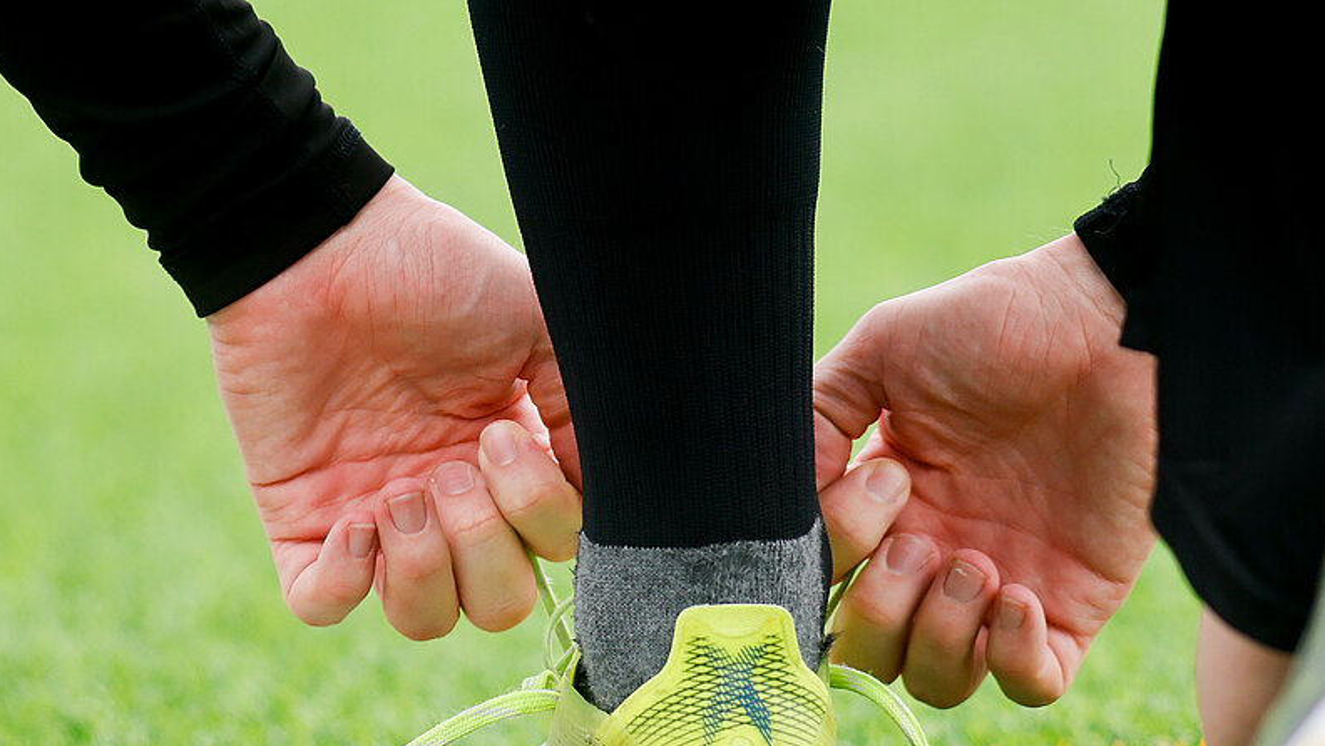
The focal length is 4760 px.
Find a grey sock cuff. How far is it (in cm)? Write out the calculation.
Pixel: (680, 584)
Endpoints: (574, 629), (830, 562)
Span in pixels = sqrt((830 - 574)^2 + (629 - 562)^2) = 265 px
True span ≈ 8.8 cm
Distance = focal length * true span / span in pixels = 4760 * 8.8 / 265 = 158.1 cm
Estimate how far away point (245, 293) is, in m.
1.633
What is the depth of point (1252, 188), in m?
1.434
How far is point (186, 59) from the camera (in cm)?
160.5
